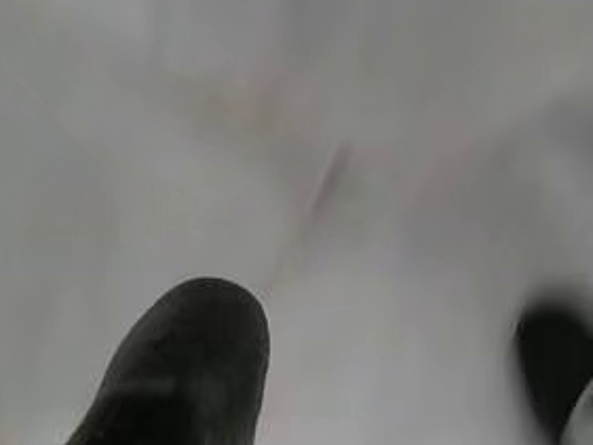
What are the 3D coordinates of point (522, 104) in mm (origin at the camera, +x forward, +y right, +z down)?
(619, 165, -86)

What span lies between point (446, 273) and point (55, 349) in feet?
1.004

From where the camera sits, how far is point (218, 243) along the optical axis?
65.6 centimetres

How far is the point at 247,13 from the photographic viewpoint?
0.651m

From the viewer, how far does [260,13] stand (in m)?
0.649

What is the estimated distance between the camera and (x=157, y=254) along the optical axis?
0.663 m

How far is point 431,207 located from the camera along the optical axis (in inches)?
24.86

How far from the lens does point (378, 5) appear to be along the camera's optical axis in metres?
0.635

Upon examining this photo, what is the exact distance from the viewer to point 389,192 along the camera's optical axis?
0.636m

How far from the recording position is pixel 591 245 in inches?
24.21

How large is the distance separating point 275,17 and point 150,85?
10.5 centimetres

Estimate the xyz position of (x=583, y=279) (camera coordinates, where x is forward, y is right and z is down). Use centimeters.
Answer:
(61.6, 21.4, 4.2)

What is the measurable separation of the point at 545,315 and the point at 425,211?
0.119 m

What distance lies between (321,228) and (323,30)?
5.69 inches

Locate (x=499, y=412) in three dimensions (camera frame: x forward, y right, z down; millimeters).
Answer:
(625, 154, 144)

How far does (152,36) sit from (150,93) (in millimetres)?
41

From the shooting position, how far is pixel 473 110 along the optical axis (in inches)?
24.60
